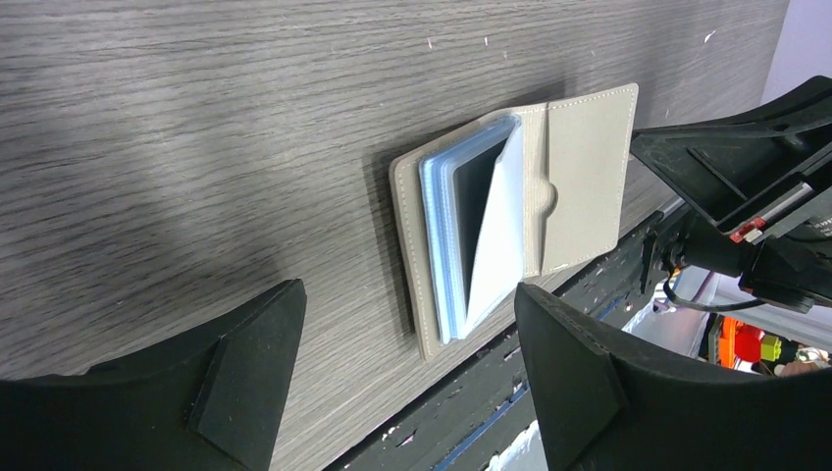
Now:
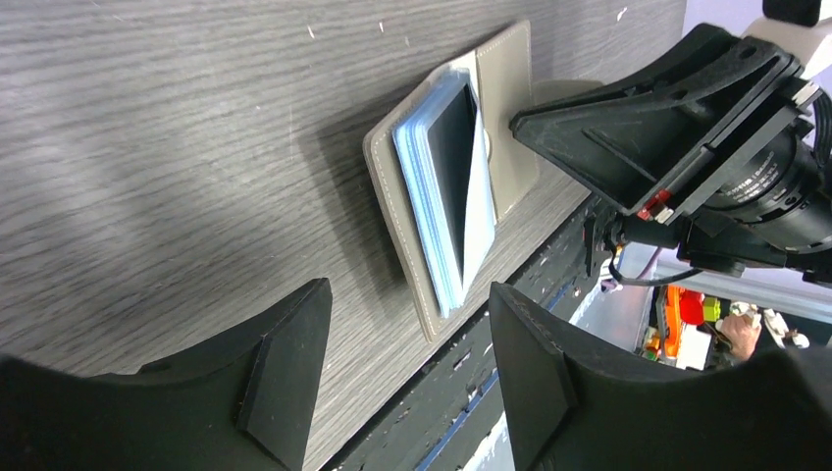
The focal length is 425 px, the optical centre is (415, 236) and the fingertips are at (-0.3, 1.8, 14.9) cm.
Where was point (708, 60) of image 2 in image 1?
[813, 102]
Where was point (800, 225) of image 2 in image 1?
out of view
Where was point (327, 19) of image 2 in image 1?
[443, 32]
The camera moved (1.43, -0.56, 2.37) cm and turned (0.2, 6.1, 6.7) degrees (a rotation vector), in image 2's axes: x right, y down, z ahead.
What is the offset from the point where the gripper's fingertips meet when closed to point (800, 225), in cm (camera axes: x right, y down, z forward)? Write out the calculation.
Same point in image 1: out of view, so can't triangulate
Estimated depth ~ 24.8 cm
Right of the camera ~ 22.7 cm
Down from the camera ~ -0.7 cm
Offset = (right, down, depth) - fingertips = (22.7, -0.7, 24.8) - (-0.3, 1.8, 14.9) = (23.0, -2.5, 9.9) cm
Would the fingertips close on that exact spot? no
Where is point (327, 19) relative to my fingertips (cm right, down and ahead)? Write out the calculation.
Same point in image 1: (443, 32)
Lens distortion: small
With the camera's turn undone = (443, 32) rotated by (-0.2, -6.1, -6.7) degrees = (374, 34)
Shift in x = 374 - 327 = 47 px
Pixels from centre = 374 - 415 = -41 px
Depth = (focal length * move right - pixels from centre * move ahead) / shift = (425 * 1.43 - (-41) * 2.37) / 47 = (607.75 - (-97.17)) / 47 = 704.92 / 47 = 15.0 cm
Right of the camera = (x - centre x) * depth / focal length = (327 - 415) * 15.0 / 425 = -3.1 cm
Down from the camera = (y - centre y) * depth / focal length = (19 - 236) * 15.0 / 425 = -7.7 cm
Offset = (right, down, depth) - fingertips = (-3.1, -7.7, 15.0) - (-0.3, 1.8, 14.9) = (-2.8, -9.5, 0.1) cm
Would the fingertips close on that exact spot? no
